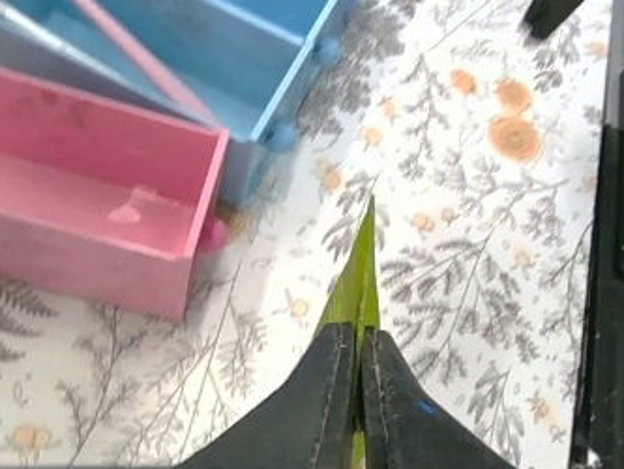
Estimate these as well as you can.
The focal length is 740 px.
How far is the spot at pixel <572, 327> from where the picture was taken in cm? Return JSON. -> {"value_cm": 43.7}
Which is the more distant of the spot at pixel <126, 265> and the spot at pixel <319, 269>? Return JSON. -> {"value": "spot at pixel <319, 269>"}
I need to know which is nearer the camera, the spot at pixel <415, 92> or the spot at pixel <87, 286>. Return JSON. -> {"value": "spot at pixel <87, 286>"}
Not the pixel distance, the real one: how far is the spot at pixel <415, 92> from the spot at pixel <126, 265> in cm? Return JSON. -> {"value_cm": 25.3}
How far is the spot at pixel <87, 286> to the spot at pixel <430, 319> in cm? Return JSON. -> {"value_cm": 18.7}
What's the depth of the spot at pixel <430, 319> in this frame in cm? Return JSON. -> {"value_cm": 41.9}
